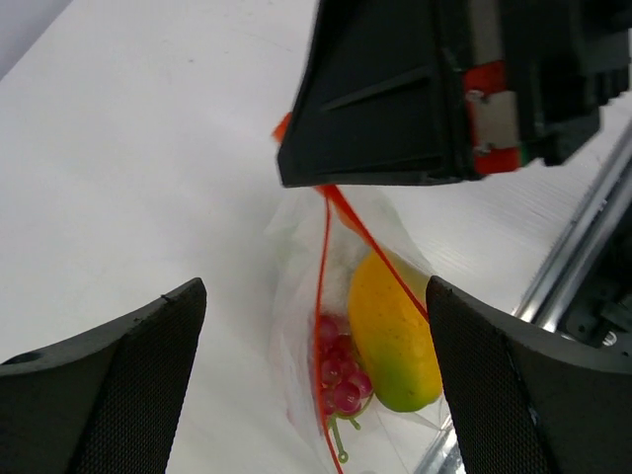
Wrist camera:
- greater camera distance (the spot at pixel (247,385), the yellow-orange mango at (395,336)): the spot at pixel (247,385)
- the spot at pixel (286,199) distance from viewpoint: 16.5 inches
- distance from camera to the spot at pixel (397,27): 3.5 inches
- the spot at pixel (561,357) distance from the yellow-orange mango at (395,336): 7.1 inches
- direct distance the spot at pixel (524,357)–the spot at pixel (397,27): 3.1 inches
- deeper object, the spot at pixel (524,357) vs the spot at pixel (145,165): the spot at pixel (145,165)
